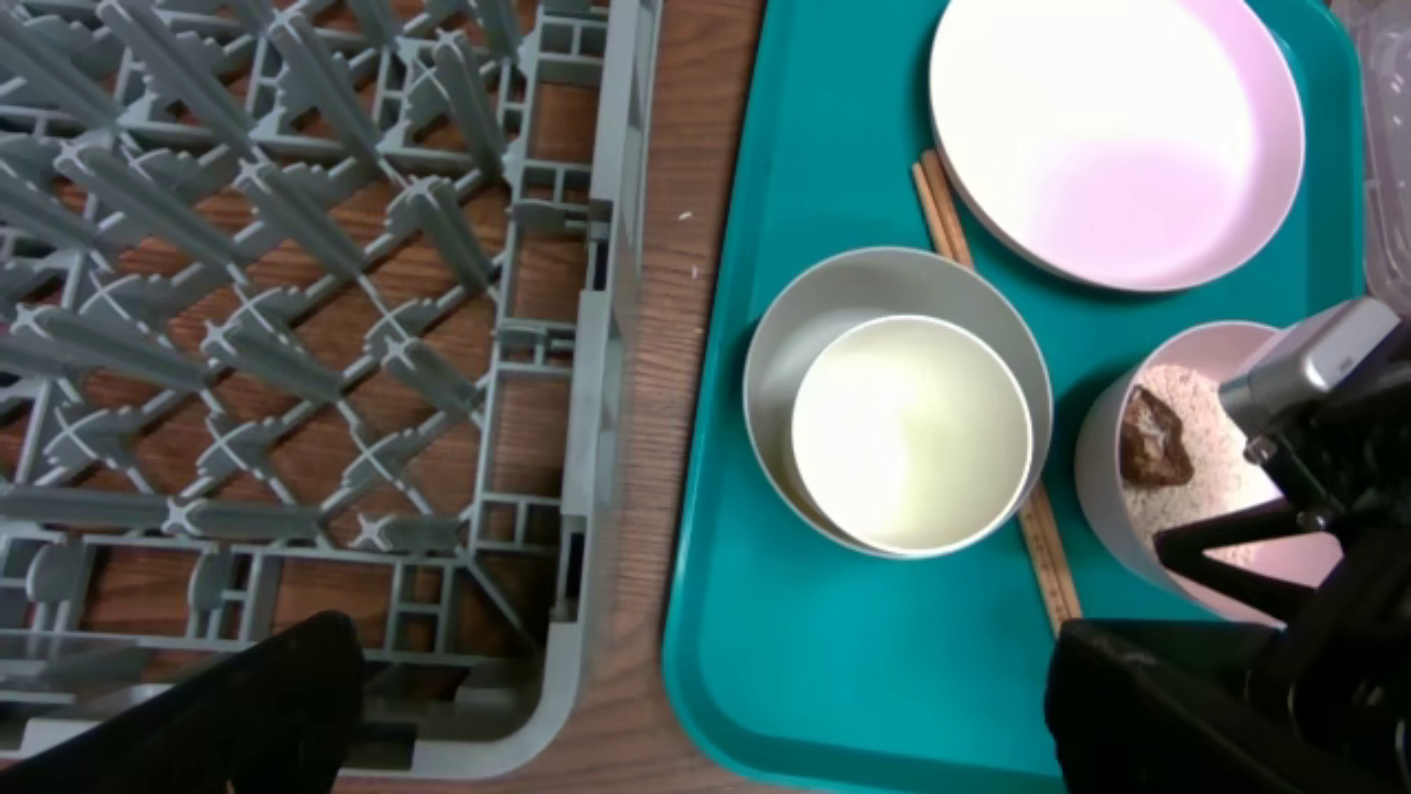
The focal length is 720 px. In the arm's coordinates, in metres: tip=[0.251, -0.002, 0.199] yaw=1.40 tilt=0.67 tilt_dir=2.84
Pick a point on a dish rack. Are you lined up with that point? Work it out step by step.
Dish rack: at (115, 166)
Going straight down, the gripper lands at: (653, 581)
Offset right in the image ≈ -0.174 m
Offset up in the image ≈ 0.127 m
Image right, in the arm's axes = (cos(yaw), sin(yaw)) = (cos(1.40), sin(1.40)) = (0.170, 0.985)
Image up, in the arm's axes = (-sin(yaw), cos(yaw)) = (-0.985, 0.170)
Move = offset right · image right + offset up · image up = -0.174 · (0.170, 0.985) + 0.127 · (-0.985, 0.170) = (-0.155, -0.150) m
Goal = tip + move = (0.251, -0.002) + (-0.155, -0.150) = (0.096, -0.152) m
Distance to move = √((-0.155)² + (-0.150)²) = 0.216 m
Lined up (within 0.02 m)? 0.216 ≥ 0.02, so no
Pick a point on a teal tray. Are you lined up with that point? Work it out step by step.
Teal tray: at (854, 662)
Going straight down, the gripper lands at: (653, 581)
Offset right in the image ≈ 0.084 m
Offset up in the image ≈ -0.032 m
Image right, in the arm's axes = (cos(yaw), sin(yaw)) = (cos(1.40), sin(1.40)) = (0.170, 0.985)
Image up, in the arm's axes = (-sin(yaw), cos(yaw)) = (-0.985, 0.170)
Move = offset right · image right + offset up · image up = 0.084 · (0.170, 0.985) + (-0.032) · (-0.985, 0.170) = (0.046, 0.077) m
Goal = tip + move = (0.251, -0.002) + (0.046, 0.077) = (0.297, 0.075) m
Distance to move = √(0.046² + 0.077²) = 0.090 m
Lined up (within 0.02 m)? 0.090 ≥ 0.02, so no
